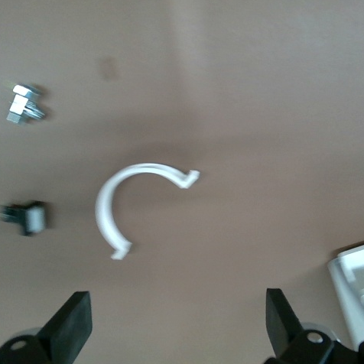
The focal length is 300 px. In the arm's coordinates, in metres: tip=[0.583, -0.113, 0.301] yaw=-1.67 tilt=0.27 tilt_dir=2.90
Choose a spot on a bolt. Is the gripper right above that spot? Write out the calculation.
Bolt: at (25, 104)
Spot straight below the gripper: (199, 155)
Error right in the image ≈ -0.248 m
Error up in the image ≈ 0.081 m
Image right, in the arm's axes = (cos(yaw), sin(yaw)) = (cos(-1.67), sin(-1.67)) = (-0.099, -0.995)
Image up, in the arm's axes = (-sin(yaw), cos(yaw)) = (0.995, -0.099)
Move = error right × image right + error up × image up = -0.248 × (-0.099, -0.995) + 0.081 × (0.995, -0.099) = (0.105, 0.239) m
New position = tip + move = (0.583, -0.113) + (0.105, 0.239) = (0.688, 0.126) m
Distance to move = √(0.105² + 0.239²) = 0.261 m
Lined up (within 0.02 m)? 0.261 ≥ 0.02, so no
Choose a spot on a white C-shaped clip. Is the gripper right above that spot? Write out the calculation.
White C-shaped clip: at (107, 203)
Spot straight below the gripper: (199, 155)
Error right in the image ≈ -0.148 m
Error up in the image ≈ -0.076 m
Image right, in the arm's axes = (cos(yaw), sin(yaw)) = (cos(-1.67), sin(-1.67)) = (-0.099, -0.995)
Image up, in the arm's axes = (-sin(yaw), cos(yaw)) = (0.995, -0.099)
Move = error right × image right + error up × image up = -0.148 × (-0.099, -0.995) + (-0.076) × (0.995, -0.099) = (-0.061, 0.155) m
New position = tip + move = (0.583, -0.113) + (-0.061, 0.155) = (0.522, 0.042) m
Distance to move = √((-0.061)² + 0.155²) = 0.167 m
Lined up (within 0.02 m)? 0.167 ≥ 0.02, so no
